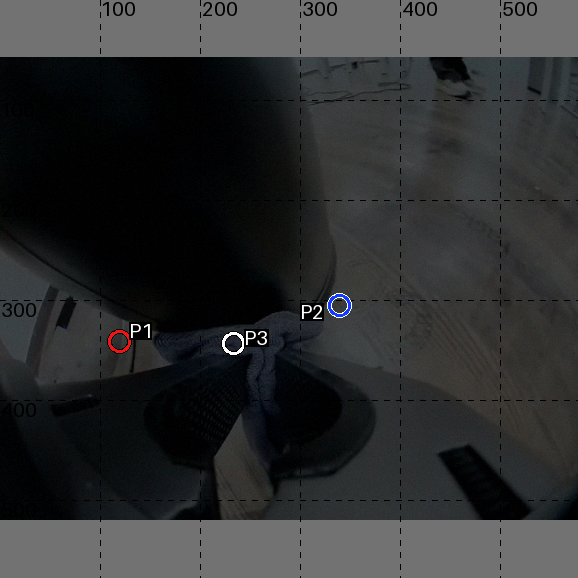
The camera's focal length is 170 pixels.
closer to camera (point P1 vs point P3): Point P3
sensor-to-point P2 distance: 16.9 centimetres
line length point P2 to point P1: 31.9 centimetres
